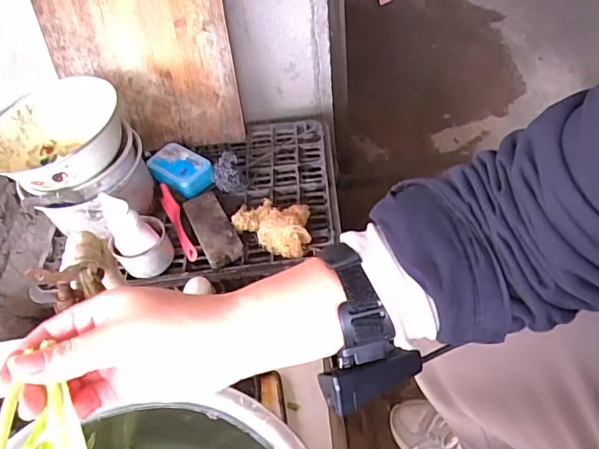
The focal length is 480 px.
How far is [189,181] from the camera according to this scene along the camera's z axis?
32.33 inches

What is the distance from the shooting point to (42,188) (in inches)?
26.31

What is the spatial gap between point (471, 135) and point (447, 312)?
1149mm

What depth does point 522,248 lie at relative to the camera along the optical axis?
11.47 inches

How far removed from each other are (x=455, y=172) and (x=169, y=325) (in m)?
0.21

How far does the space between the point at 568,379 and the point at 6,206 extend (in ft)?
3.55

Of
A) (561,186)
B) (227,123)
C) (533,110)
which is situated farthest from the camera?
(533,110)

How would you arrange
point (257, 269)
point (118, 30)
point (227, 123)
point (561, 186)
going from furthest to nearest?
point (227, 123) > point (118, 30) > point (257, 269) > point (561, 186)

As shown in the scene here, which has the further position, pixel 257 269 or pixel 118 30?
pixel 118 30

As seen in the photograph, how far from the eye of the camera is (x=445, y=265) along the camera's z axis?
0.957 feet

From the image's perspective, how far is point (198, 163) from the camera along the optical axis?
83.9cm

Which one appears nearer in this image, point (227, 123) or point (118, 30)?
point (118, 30)

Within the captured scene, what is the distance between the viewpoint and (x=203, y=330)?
284 mm

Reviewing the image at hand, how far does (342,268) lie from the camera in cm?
29.9

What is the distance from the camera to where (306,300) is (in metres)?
0.30

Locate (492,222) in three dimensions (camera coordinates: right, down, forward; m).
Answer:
(0.121, -0.001, 0.295)

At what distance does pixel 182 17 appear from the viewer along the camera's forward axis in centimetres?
80.9

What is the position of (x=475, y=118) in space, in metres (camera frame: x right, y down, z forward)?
(0.515, -0.312, 1.384)

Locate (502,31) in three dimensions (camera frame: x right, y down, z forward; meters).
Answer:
(0.771, -0.730, 1.789)

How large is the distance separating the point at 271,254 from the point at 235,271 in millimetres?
60

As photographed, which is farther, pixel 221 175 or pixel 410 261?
pixel 221 175

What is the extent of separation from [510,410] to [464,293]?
16.5 centimetres

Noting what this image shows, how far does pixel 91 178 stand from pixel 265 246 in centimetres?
26.8
